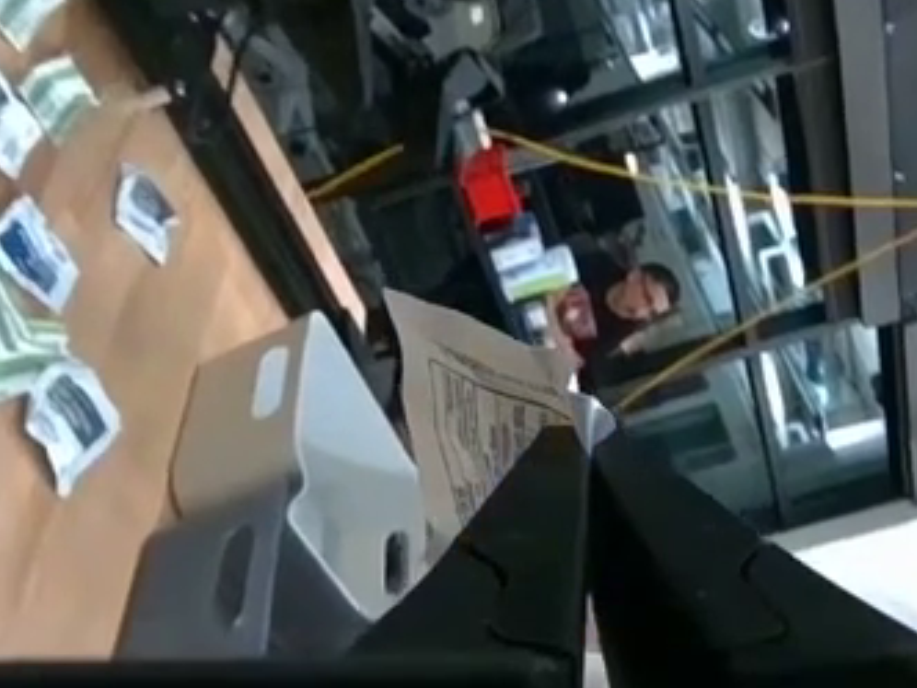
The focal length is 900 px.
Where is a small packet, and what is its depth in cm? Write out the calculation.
Pixel: (70, 413)
Opposite edges: (47, 371), (93, 462)
Apparent size = √((93 - 47)² + (462 - 371)²) = 102 px
Physical size ≈ 4.8 cm
Distance from the camera = focal length × physical size / apparent size = 900 × 4.8 / 102 = 42.4 cm
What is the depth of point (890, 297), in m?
3.848
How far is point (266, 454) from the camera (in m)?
0.473
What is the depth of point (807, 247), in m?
3.719
